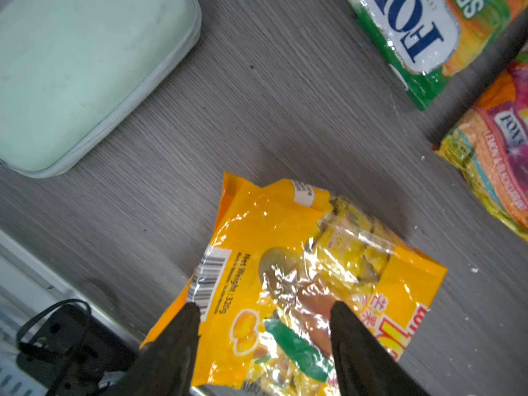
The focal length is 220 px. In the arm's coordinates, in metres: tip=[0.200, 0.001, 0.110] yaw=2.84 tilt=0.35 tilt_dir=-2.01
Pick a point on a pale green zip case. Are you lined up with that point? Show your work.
Pale green zip case: at (57, 79)
Spot straight below the gripper: (256, 269)
Offset right in the picture ≈ -0.124 m
Offset up in the picture ≈ 0.110 m
Picture right, in the arm's axes = (cos(yaw), sin(yaw)) = (cos(2.84), sin(2.84)) = (-0.955, 0.297)
Picture up, in the arm's axes = (-sin(yaw), cos(yaw)) = (-0.297, -0.955)
Move = offset right × picture right + offset up × picture up = -0.124 × (-0.955, 0.297) + 0.110 × (-0.297, -0.955) = (0.086, -0.142) m
New position = tip + move = (0.200, 0.001) + (0.086, -0.142) = (0.286, -0.141) m
Length of the move = √(0.086² + (-0.142)²) = 0.166 m
Lined up (within 0.02 m)? 0.166 ≥ 0.02, so no
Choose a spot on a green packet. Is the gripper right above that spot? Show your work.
Green packet: at (417, 45)
Spot straight below the gripper: (256, 269)
Offset right in the picture ≈ 0.113 m
Offset up in the picture ≈ 0.137 m
Picture right, in the arm's axes = (cos(yaw), sin(yaw)) = (cos(2.84), sin(2.84)) = (-0.955, 0.297)
Picture up, in the arm's axes = (-sin(yaw), cos(yaw)) = (-0.297, -0.955)
Move = offset right × picture right + offset up × picture up = 0.113 × (-0.955, 0.297) + 0.137 × (-0.297, -0.955) = (-0.149, -0.097) m
New position = tip + move = (0.200, 0.001) + (-0.149, -0.097) = (0.051, -0.096) m
Length of the move = √((-0.149)² + (-0.097)²) = 0.178 m
Lined up (within 0.02 m)? 0.178 ≥ 0.02, so no
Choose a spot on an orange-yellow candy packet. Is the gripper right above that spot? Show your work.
Orange-yellow candy packet: at (280, 233)
Spot straight below the gripper: (256, 269)
Offset right in the picture ≈ 0.015 m
Offset up in the picture ≈ 0.022 m
Picture right, in the arm's axes = (cos(yaw), sin(yaw)) = (cos(2.84), sin(2.84)) = (-0.955, 0.297)
Picture up, in the arm's axes = (-sin(yaw), cos(yaw)) = (-0.297, -0.955)
Move = offset right × picture right + offset up × picture up = 0.015 × (-0.955, 0.297) + 0.022 × (-0.297, -0.955) = (-0.021, -0.017) m
New position = tip + move = (0.200, 0.001) + (-0.021, -0.017) = (0.179, -0.016) m
Length of the move = √((-0.021)² + (-0.017)²) = 0.027 m
Lined up (within 0.02 m)? 0.027 ≥ 0.02, so no
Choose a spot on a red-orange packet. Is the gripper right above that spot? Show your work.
Red-orange packet: at (520, 161)
Spot straight below the gripper: (256, 269)
Offset right in the picture ≈ 0.197 m
Offset up in the picture ≈ 0.062 m
Picture right, in the arm's axes = (cos(yaw), sin(yaw)) = (cos(2.84), sin(2.84)) = (-0.955, 0.297)
Picture up, in the arm's axes = (-sin(yaw), cos(yaw)) = (-0.297, -0.955)
Move = offset right × picture right + offset up × picture up = 0.197 × (-0.955, 0.297) + 0.062 × (-0.297, -0.955) = (-0.207, -0.001) m
New position = tip + move = (0.200, 0.001) + (-0.207, -0.001) = (-0.007, 0.000) m
Length of the move = √((-0.207)² + (-0.001)²) = 0.207 m
Lined up (within 0.02 m)? 0.207 ≥ 0.02, so no
